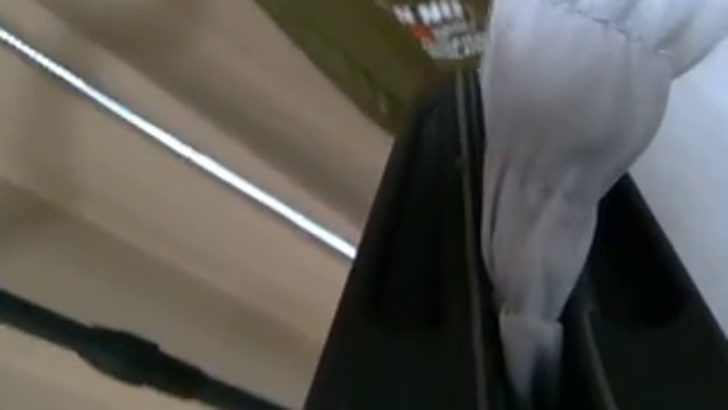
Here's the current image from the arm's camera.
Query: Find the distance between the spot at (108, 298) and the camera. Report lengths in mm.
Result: approximately 767 mm
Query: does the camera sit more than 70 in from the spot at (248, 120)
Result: no
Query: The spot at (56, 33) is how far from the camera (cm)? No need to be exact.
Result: approximately 64 cm
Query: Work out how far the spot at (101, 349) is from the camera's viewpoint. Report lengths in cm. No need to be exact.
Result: approximately 54 cm
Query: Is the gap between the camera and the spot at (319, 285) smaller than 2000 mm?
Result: yes
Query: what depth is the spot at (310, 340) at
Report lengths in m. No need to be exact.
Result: approximately 0.93 m
